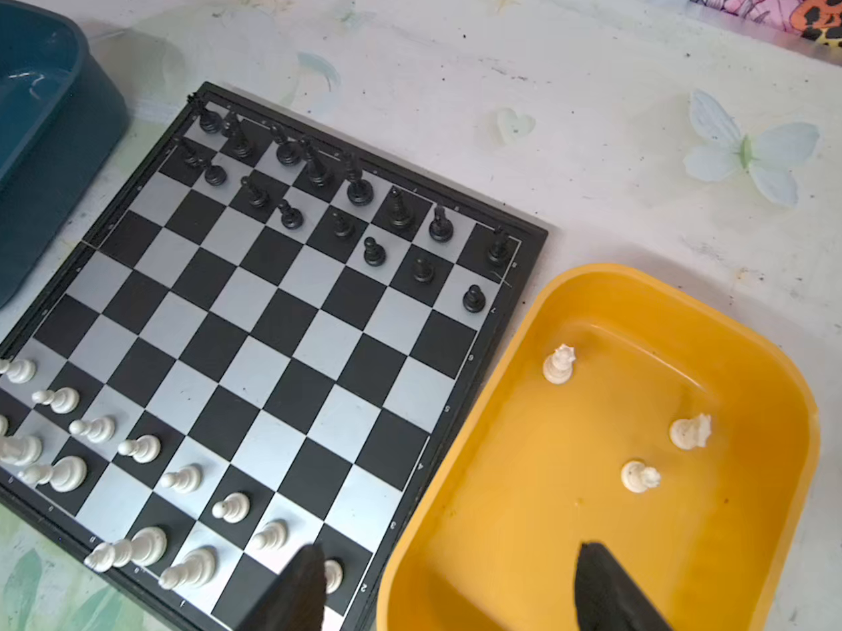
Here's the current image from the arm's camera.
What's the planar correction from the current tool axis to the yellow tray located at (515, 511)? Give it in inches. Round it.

Right: 2 inches; down: 6 inches

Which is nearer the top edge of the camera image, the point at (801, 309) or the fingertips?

The point at (801, 309)

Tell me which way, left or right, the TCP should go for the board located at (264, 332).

Left

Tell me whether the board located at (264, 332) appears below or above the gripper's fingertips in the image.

Above

